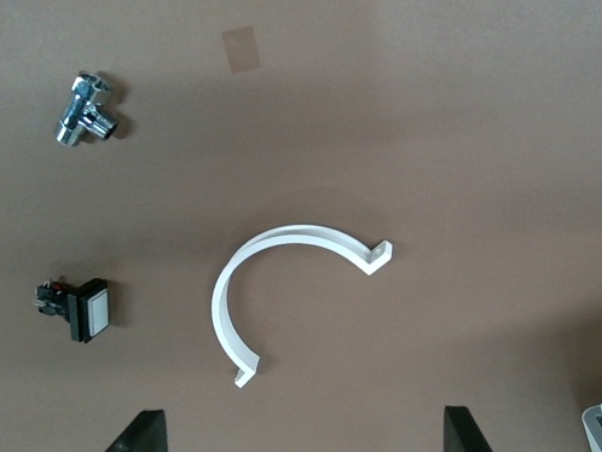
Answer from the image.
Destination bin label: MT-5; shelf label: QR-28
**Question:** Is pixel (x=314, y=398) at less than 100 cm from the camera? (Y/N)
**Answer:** Y

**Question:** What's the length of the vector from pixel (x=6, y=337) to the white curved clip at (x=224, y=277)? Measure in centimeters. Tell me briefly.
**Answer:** approx 25 cm

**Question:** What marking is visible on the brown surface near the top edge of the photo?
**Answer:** A darker tan rectangular patch

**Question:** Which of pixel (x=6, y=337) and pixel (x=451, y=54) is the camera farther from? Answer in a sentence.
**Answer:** I'd go with pixel (x=6, y=337).

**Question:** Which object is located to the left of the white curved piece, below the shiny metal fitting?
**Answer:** A black component with a pale rectangular face is located there.

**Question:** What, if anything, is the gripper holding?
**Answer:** The gripper is not holding anything.

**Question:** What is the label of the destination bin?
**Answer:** MT-5

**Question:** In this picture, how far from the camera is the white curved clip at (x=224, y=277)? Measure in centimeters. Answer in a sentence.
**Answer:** The white curved clip at (x=224, y=277) sits about 41 cm away.

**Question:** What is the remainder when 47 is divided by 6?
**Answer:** The remainder is 5.

